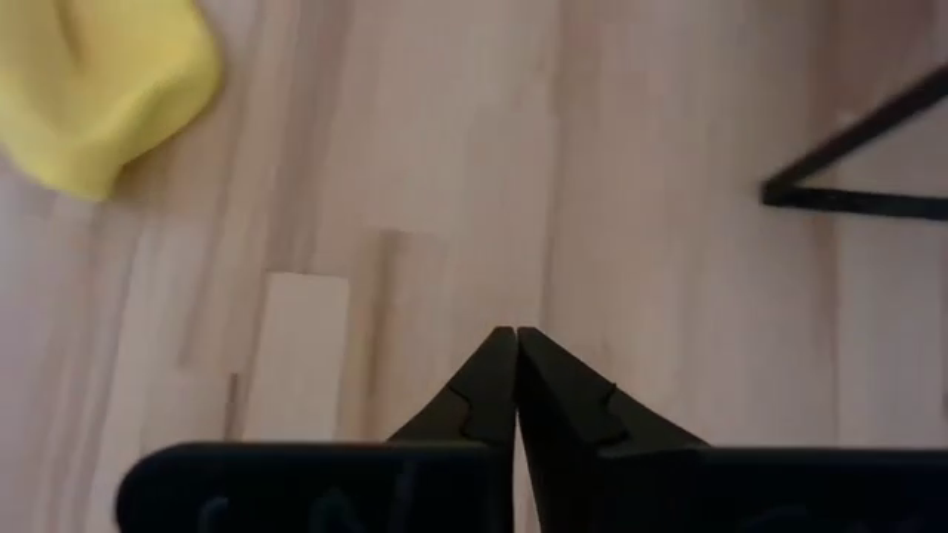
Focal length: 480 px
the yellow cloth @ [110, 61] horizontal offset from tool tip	Left by 7.4 inches.
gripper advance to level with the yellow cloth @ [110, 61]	6.0 inches.
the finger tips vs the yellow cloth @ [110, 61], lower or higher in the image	Lower.
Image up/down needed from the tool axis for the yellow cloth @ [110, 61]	Up.
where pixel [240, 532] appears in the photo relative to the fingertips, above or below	Below.
